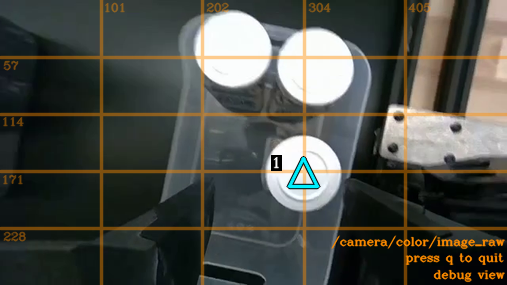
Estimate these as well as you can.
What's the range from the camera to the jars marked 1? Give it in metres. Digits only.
0.147
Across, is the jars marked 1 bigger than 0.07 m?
No.
